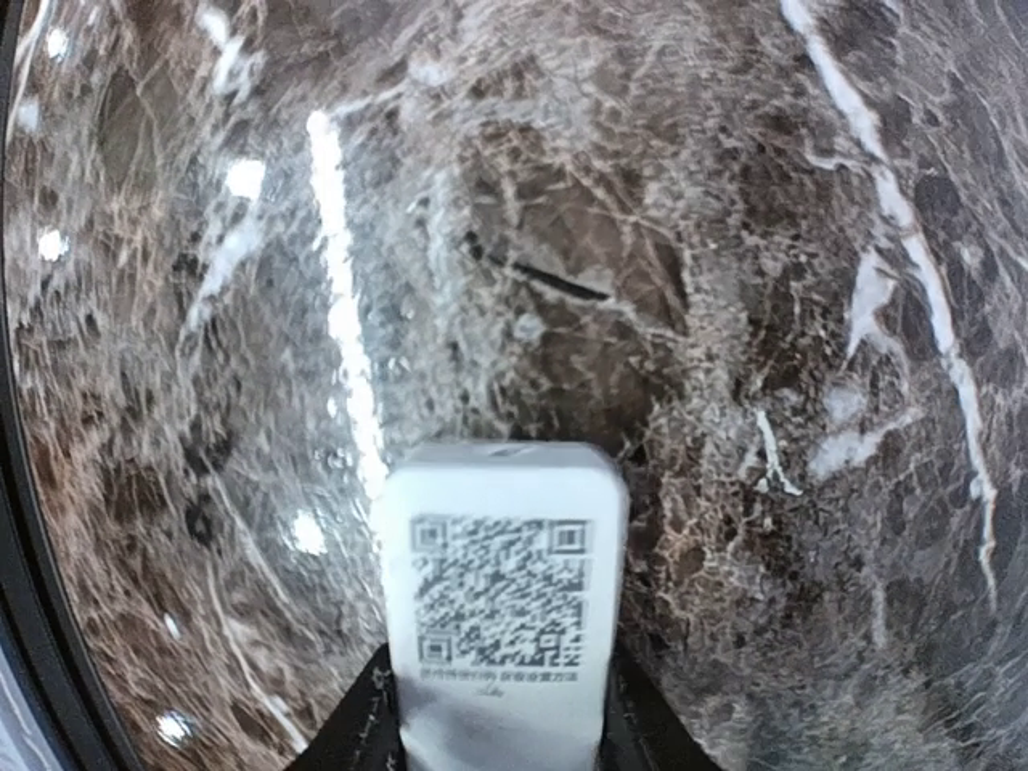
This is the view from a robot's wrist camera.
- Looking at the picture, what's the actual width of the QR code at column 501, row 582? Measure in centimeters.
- Approx. 2 cm
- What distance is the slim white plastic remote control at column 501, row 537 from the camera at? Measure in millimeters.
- Approx. 72 mm
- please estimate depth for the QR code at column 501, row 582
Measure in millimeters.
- Approx. 72 mm
